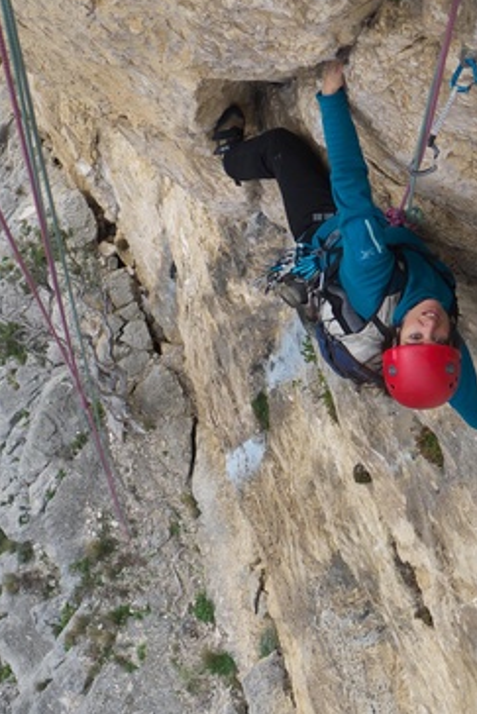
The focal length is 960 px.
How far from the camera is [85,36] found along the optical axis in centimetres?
670

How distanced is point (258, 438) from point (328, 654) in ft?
7.41

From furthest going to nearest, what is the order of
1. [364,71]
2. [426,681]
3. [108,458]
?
[108,458], [426,681], [364,71]

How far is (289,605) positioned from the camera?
33.6 feet

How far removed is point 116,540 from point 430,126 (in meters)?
8.70

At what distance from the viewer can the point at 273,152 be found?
21.9 feet

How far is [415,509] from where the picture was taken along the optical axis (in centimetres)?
722

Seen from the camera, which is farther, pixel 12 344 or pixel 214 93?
pixel 12 344

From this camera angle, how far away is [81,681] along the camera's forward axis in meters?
12.2

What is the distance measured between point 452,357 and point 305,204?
1.97 meters

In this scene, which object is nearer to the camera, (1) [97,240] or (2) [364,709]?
(2) [364,709]

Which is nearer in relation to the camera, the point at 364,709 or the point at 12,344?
the point at 364,709

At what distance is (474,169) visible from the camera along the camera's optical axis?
5.27 m

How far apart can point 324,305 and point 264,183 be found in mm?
1908

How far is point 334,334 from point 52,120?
8.10m

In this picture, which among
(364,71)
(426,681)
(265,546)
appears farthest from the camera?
(265,546)

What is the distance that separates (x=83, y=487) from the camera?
41.6 feet

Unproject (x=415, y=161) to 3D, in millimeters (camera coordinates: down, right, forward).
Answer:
(-1025, 928, 5041)

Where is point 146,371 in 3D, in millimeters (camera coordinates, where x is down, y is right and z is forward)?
(188, -1171, 12340)

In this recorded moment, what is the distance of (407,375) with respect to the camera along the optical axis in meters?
4.96

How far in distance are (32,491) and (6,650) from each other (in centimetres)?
219

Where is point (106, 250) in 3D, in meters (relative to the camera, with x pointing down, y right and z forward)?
(-1.43, -1.76, 13.01)

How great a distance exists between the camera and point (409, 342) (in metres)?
5.10
